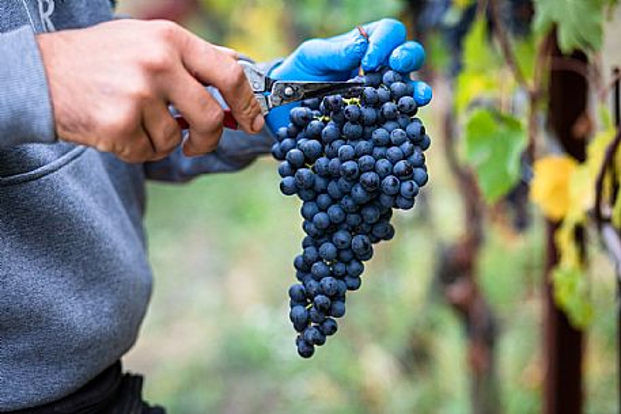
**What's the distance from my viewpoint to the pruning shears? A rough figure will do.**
90 centimetres.

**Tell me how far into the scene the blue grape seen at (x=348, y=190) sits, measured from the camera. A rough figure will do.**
88 centimetres.

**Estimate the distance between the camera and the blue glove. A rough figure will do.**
94 centimetres.

